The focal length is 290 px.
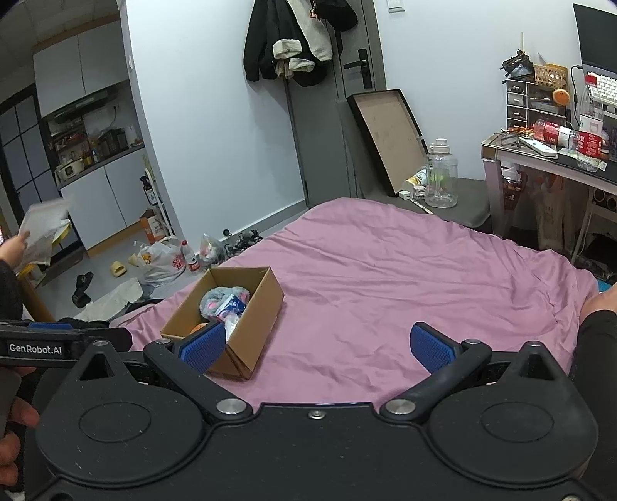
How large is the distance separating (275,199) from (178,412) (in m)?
1.920

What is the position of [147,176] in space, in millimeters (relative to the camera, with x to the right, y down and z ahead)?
(-1084, -502, 1560)

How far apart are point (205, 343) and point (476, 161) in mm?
1248

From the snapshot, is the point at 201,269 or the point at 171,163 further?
the point at 201,269

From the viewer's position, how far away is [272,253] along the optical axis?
76.5 cm

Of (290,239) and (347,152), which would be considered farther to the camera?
(347,152)

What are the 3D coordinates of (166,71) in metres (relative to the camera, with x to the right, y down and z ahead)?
(-0.801, -0.977, 1.145)

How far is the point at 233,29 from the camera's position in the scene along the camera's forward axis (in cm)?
126.0

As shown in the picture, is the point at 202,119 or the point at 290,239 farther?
the point at 202,119

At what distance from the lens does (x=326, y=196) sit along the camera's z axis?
6.247ft

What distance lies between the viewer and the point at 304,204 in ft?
6.849

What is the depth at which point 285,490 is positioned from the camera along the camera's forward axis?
3.5cm

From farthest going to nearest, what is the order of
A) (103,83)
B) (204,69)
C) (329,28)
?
(103,83) > (204,69) > (329,28)

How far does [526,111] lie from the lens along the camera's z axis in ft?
2.163

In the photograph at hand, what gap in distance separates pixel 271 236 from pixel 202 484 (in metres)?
0.819

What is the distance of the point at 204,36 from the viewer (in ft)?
3.868

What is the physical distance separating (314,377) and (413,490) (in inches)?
16.27

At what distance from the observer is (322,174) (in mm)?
1825

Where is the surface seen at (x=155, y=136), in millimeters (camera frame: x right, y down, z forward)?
(-854, -626, 1254)

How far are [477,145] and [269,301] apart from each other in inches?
40.92

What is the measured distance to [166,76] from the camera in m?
1.158

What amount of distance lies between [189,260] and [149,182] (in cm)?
59.7

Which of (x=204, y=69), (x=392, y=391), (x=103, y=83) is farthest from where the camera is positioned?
(x=103, y=83)
